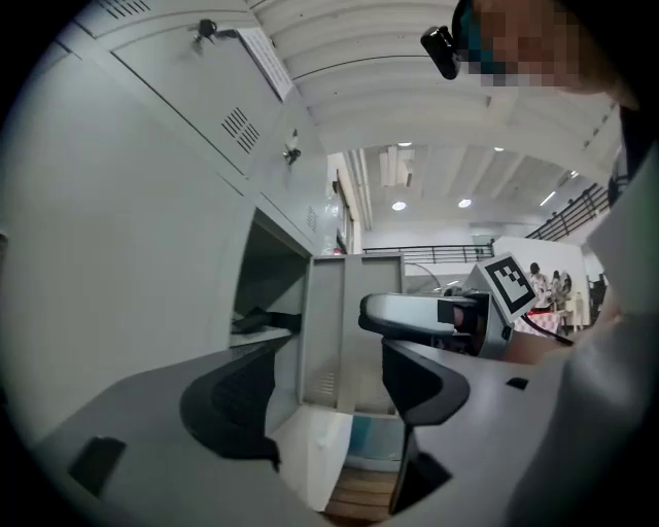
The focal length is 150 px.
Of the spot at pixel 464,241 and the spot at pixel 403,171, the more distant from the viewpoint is the spot at pixel 464,241.
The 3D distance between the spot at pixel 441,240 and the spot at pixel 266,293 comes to 6.95 metres.
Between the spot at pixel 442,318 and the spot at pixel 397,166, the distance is 5.49 metres.
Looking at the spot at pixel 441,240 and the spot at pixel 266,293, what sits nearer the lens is the spot at pixel 266,293.
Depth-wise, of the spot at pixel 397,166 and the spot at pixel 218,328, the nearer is the spot at pixel 218,328.
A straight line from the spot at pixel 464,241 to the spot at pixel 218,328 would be 7.58 metres long.
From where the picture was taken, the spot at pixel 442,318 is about 0.11 metres away.
